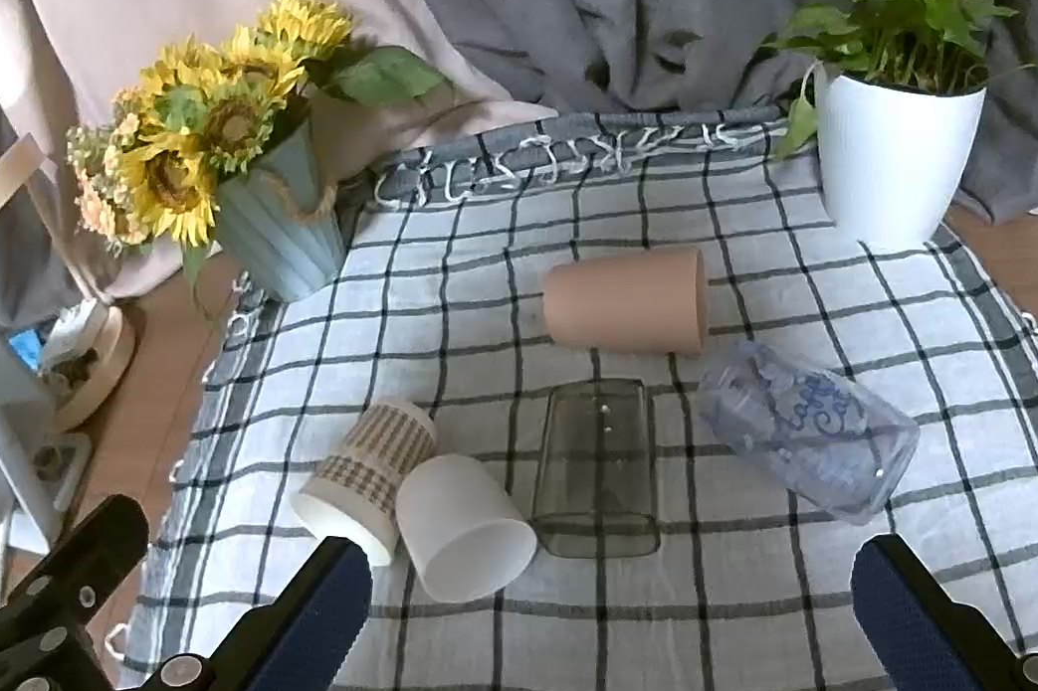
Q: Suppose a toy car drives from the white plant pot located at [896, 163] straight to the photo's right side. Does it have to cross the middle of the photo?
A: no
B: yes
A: A
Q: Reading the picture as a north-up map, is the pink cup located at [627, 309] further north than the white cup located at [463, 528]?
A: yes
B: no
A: A
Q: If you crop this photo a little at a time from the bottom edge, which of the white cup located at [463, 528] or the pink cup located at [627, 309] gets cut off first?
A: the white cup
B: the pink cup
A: A
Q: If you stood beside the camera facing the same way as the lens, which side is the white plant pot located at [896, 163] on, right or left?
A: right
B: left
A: A
